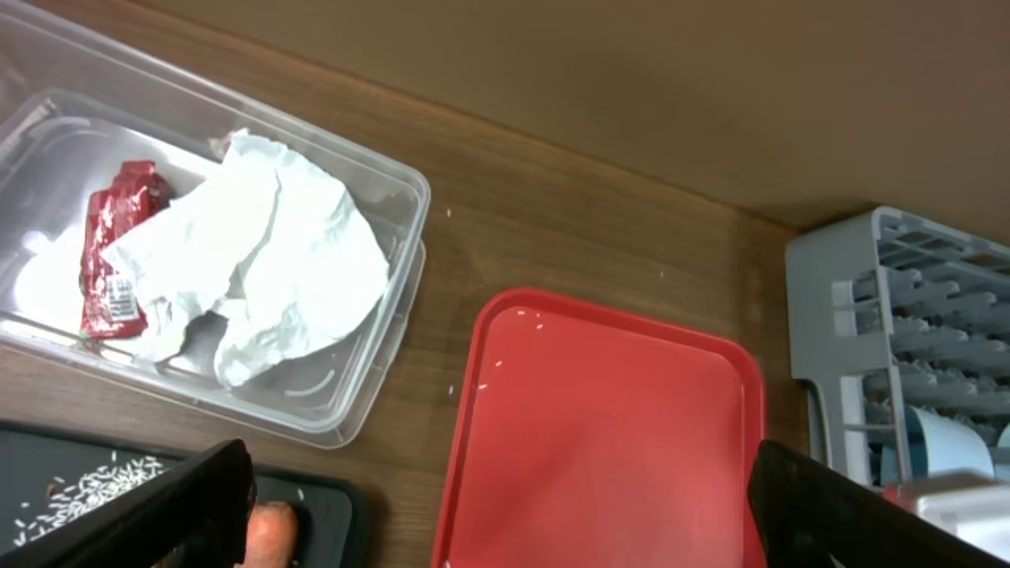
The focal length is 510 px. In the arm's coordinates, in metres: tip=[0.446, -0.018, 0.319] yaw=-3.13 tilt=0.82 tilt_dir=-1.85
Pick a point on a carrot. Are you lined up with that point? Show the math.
Carrot: at (272, 535)
Going straight down, the gripper lands at: (377, 456)
Error right in the image ≈ -0.065 m
Error up in the image ≈ -0.049 m
Image right, in the arm's axes = (cos(yaw), sin(yaw)) = (cos(-3.13), sin(-3.13)) = (-1.000, -0.012)
Image up, in the arm's axes = (-sin(yaw), cos(yaw)) = (0.012, -1.000)
Move = error right × image right + error up × image up = -0.065 × (-1.000, -0.012) + (-0.049) × (0.012, -1.000) = (0.064, 0.050) m
New position = tip + move = (0.446, -0.018) + (0.064, 0.050) = (0.510, 0.032) m
Length of the move = √(0.064² + 0.050²) = 0.081 m
Lined up (within 0.02 m)? 0.081 ≥ 0.02, so no
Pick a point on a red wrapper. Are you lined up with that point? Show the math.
Red wrapper: at (123, 204)
Going straight down, the gripper lands at: (377, 456)
Error right in the image ≈ -0.194 m
Error up in the image ≈ 0.168 m
Image right, in the arm's axes = (cos(yaw), sin(yaw)) = (cos(-3.13), sin(-3.13)) = (-1.000, -0.012)
Image up, in the arm's axes = (-sin(yaw), cos(yaw)) = (0.012, -1.000)
Move = error right × image right + error up × image up = -0.194 × (-1.000, -0.012) + 0.168 × (0.012, -1.000) = (0.196, -0.166) m
New position = tip + move = (0.446, -0.018) + (0.196, -0.166) = (0.642, -0.184) m
Length of the move = √(0.196² + (-0.166)²) = 0.257 m
Lined up (within 0.02 m)? 0.257 ≥ 0.02, so no
